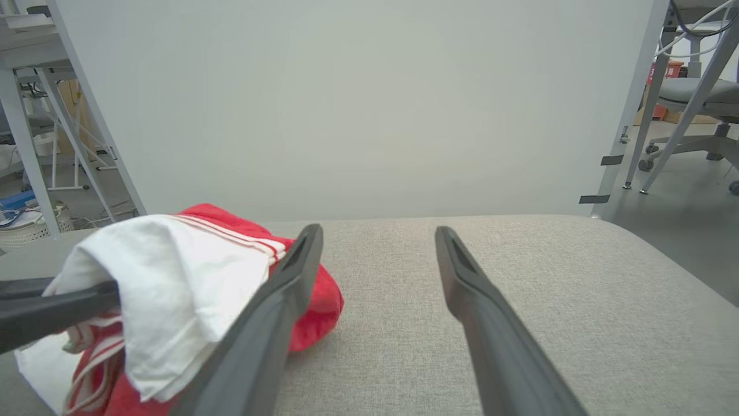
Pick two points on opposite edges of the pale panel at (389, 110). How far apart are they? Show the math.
Actual span ~ 115.4 cm
Edge pixels: (100, 110), (623, 110)
Span in pixels = 623 - 100 = 523 px
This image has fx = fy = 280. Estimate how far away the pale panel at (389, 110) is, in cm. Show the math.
Distance from the camera = focal length * actual span / span in pixels = 280 * 115.4 / 523 = 61.8 cm
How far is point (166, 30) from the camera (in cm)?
55.6
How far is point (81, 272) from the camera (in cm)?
15.3
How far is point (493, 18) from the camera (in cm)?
49.7
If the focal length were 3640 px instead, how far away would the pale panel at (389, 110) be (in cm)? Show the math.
Distance from the camera = focal length * actual span / span in pixels = 3640 * 115.4 / 523 = 803.2 cm
